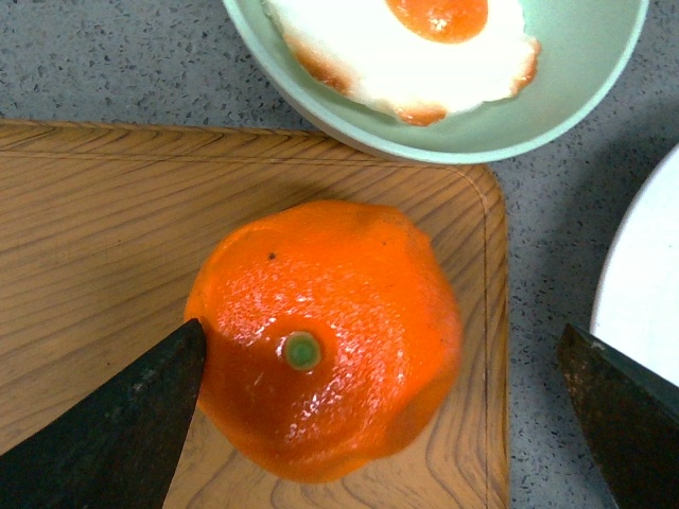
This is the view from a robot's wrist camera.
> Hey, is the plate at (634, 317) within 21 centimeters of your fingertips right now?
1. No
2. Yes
2
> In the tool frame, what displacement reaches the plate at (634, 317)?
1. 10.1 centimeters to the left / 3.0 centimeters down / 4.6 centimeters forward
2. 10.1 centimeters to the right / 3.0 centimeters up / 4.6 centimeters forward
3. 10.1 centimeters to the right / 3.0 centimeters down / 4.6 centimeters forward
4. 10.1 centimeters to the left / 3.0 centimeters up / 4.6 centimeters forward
3
